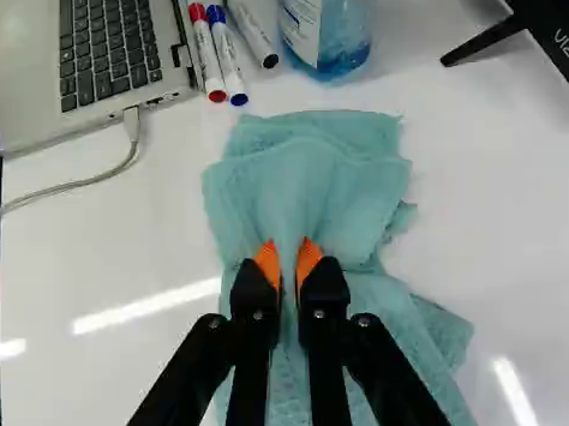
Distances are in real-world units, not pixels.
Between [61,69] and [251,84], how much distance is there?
19.6 centimetres

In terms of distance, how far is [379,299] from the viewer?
0.18 meters

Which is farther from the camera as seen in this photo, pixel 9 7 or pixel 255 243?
pixel 9 7

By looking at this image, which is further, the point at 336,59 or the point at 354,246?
the point at 336,59

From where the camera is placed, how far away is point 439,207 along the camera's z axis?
0.21m

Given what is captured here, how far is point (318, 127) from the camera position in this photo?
8.06 inches

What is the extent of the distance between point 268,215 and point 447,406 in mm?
147

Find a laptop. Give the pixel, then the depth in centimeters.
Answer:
(112, 13), 29.3 centimeters

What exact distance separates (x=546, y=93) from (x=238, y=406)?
1.034 feet

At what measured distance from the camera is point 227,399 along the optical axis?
0.19m

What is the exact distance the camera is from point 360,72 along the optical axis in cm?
25.5

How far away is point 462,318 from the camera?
18.7cm

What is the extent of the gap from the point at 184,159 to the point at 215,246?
0.09 m

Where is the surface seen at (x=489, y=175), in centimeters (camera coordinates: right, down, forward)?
(15.7, -2.9, 21.7)

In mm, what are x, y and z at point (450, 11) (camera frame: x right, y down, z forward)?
(160, -194, 263)

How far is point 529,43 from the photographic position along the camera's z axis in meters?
0.24

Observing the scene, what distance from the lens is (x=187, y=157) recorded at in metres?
0.25

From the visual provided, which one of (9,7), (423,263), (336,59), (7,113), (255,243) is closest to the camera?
(255,243)
